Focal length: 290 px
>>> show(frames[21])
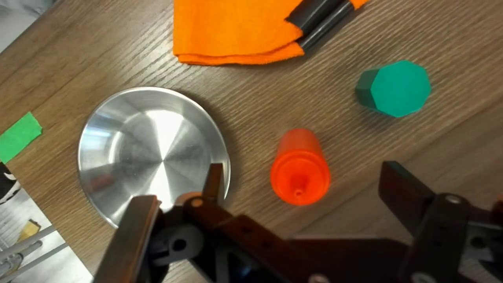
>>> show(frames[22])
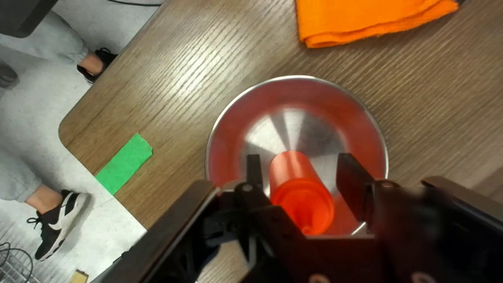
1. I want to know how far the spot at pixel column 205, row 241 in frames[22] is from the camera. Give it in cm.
Around 11.6 cm.
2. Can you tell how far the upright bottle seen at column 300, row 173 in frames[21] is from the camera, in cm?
Around 17.4 cm.
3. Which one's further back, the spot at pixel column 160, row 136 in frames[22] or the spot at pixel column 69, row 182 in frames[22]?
The spot at pixel column 69, row 182 in frames[22] lies farther out.
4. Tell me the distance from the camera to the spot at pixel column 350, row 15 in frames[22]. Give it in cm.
Around 21.1 cm.
